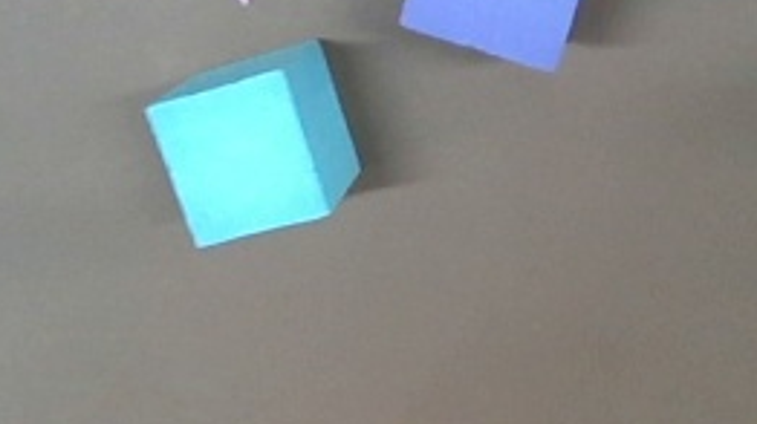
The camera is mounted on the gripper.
A card covers exactly one half of the image, right or left. Which half must it be if the light-blue cube at pixel (249, 148) is showing?
(1) right (2) left
(1) right
If I pad the canvas so the light-blue cube at pixel (249, 148) ends up centred, which side needs the extra padding, left or right?
(1) right (2) left
(2) left
